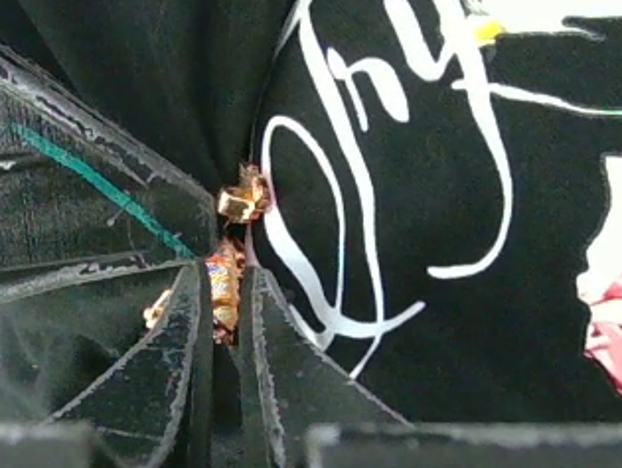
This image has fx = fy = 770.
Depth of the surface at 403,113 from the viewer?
14 cm or so.
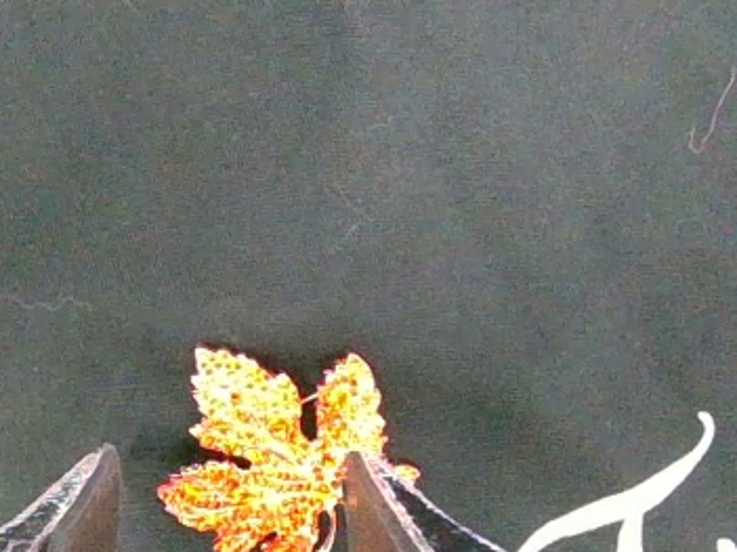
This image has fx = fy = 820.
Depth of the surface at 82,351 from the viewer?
15 cm or so.
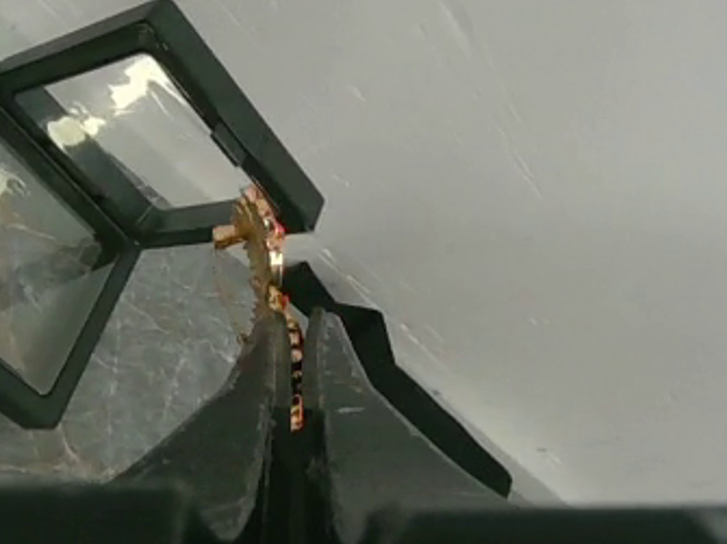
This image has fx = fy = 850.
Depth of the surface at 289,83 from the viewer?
28 cm or so.
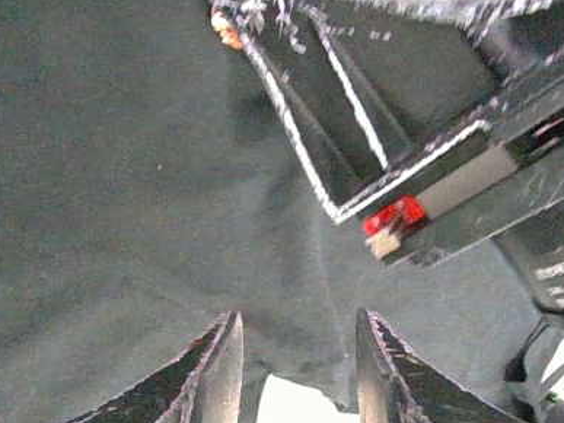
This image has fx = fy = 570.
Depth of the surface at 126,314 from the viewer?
19 cm or so.
